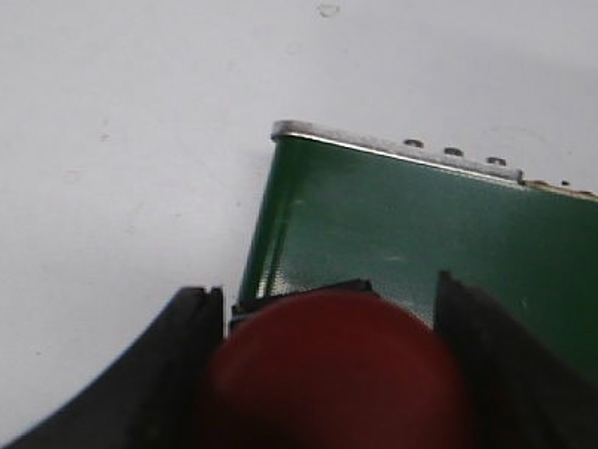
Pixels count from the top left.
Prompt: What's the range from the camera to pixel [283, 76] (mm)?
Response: 306 millimeters.

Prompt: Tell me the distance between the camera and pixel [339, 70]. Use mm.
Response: 307 millimeters.

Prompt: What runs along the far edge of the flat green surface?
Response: a metal strip

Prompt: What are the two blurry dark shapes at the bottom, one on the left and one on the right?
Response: gripper fingers

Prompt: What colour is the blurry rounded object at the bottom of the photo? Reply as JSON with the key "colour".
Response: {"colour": "dark red"}

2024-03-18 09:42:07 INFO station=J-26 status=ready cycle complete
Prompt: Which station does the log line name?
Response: J-26

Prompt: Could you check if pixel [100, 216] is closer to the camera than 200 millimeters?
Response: No.

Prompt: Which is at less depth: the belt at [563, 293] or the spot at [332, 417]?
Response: The spot at [332, 417].

